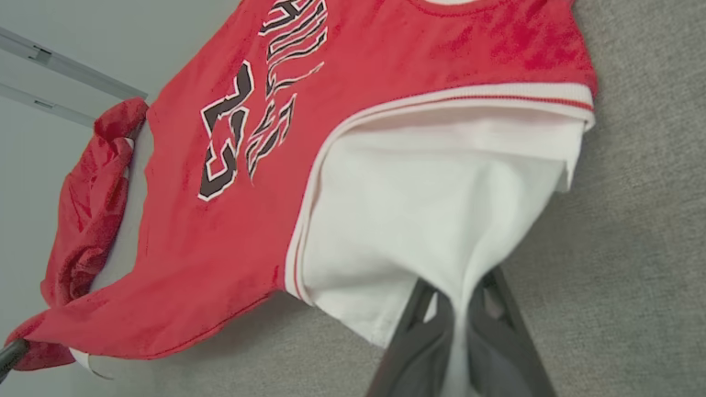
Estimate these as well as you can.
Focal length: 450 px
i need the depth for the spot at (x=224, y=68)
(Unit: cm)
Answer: 37.9 cm
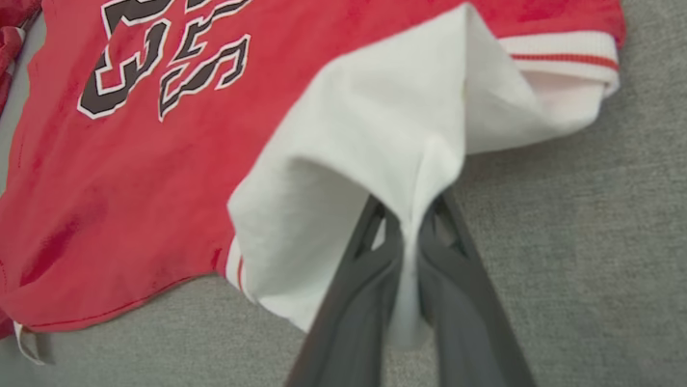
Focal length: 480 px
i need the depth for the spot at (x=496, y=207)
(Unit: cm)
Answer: 13.2 cm
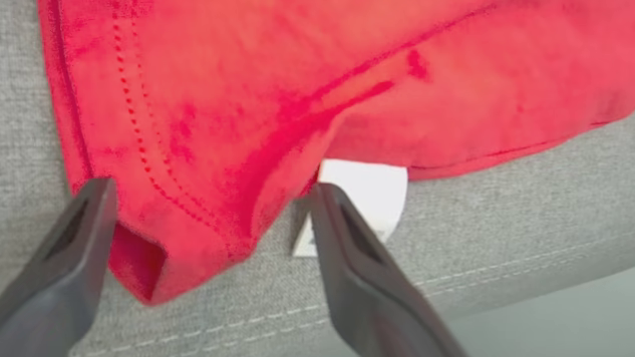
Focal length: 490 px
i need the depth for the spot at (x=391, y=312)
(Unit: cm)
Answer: 7.9 cm
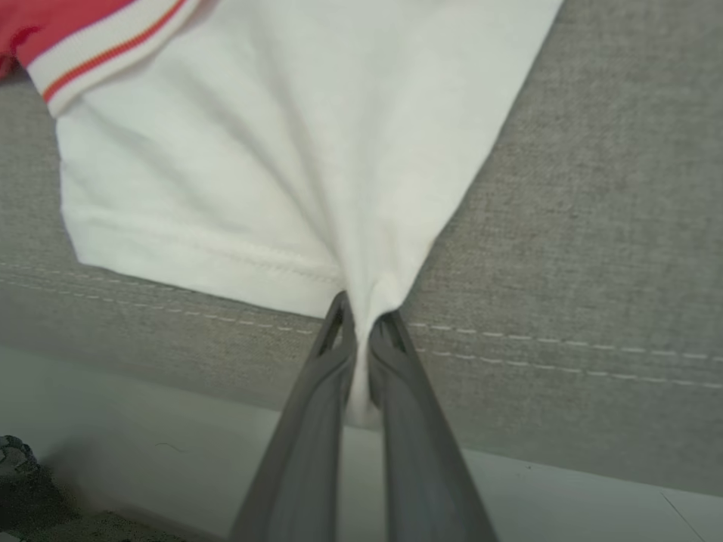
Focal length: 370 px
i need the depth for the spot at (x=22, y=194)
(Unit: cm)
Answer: 12.1 cm
